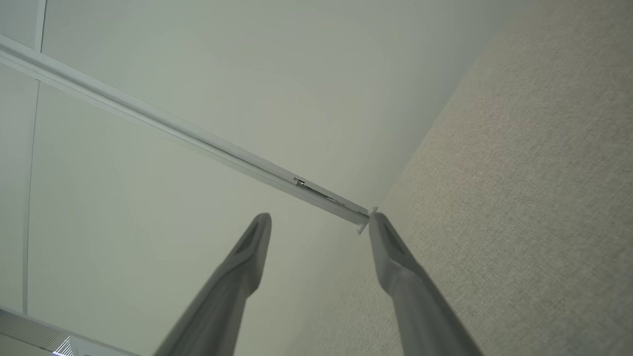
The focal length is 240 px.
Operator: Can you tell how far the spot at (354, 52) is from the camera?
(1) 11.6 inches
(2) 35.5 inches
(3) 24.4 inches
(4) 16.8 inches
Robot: (3) 24.4 inches
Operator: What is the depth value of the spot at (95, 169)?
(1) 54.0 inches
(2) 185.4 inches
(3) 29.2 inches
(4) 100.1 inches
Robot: (3) 29.2 inches
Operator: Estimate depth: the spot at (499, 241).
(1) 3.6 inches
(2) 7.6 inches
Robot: (2) 7.6 inches
